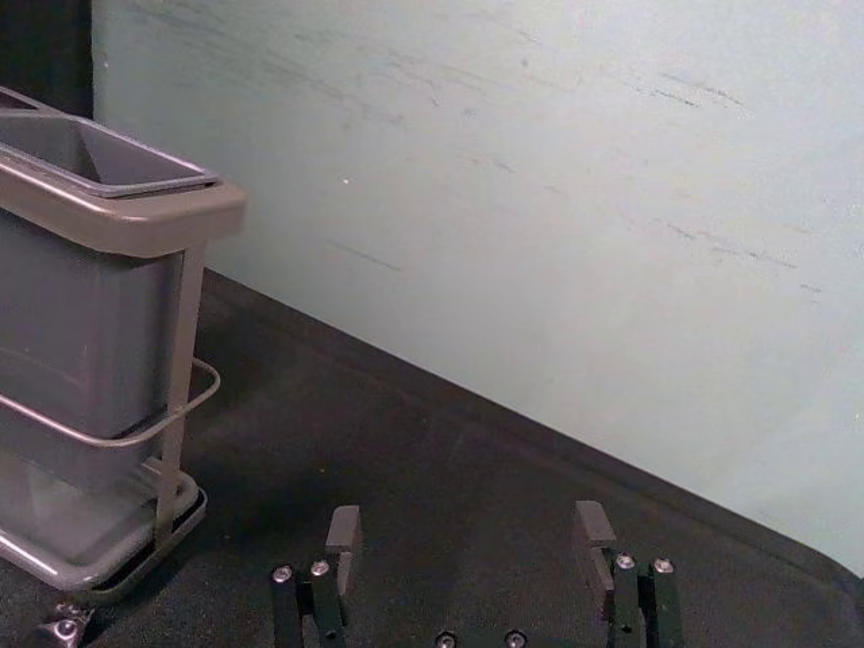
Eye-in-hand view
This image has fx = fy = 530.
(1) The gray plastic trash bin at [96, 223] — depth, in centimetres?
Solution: 13.7 centimeters
